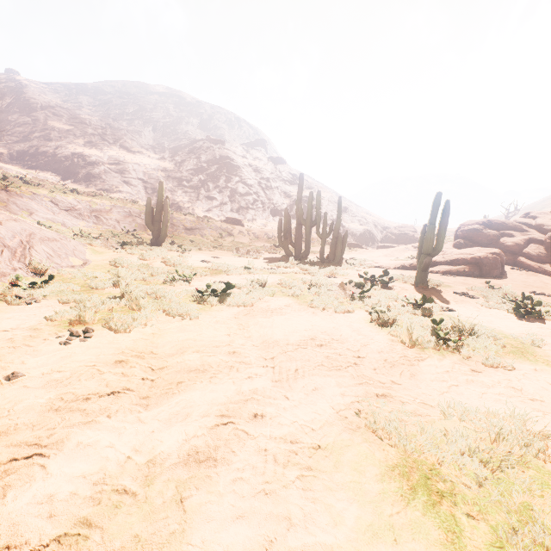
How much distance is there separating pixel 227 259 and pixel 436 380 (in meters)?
12.3

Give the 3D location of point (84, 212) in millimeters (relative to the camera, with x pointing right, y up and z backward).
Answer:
(-14211, 4716, -20531)

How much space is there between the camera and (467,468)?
2.13m

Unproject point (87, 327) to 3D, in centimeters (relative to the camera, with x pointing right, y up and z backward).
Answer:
(-291, -81, -427)

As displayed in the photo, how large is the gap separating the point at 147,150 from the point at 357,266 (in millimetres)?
63308

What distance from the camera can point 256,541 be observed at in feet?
5.01

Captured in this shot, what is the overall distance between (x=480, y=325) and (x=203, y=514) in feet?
19.5

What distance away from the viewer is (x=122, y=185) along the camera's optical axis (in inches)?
1725

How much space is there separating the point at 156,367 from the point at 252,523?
2197 millimetres

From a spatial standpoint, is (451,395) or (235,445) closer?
(235,445)

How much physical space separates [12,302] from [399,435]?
685 cm

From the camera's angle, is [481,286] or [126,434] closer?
[126,434]

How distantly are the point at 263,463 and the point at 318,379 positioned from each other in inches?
55.5

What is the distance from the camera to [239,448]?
2.20m

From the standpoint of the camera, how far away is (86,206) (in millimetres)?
21266

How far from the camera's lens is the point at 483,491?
76.1 inches

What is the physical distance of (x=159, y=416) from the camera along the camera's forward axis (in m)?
2.50

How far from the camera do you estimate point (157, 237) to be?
1780 centimetres

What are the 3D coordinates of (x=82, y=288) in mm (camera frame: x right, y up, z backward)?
(-4873, -336, -6945)

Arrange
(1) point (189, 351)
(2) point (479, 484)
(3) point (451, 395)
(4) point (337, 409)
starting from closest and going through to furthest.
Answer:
(2) point (479, 484), (4) point (337, 409), (3) point (451, 395), (1) point (189, 351)

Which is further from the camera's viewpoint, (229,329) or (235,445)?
(229,329)

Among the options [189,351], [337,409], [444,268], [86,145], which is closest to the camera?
[337,409]

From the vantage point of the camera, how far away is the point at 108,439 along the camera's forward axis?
7.07 feet
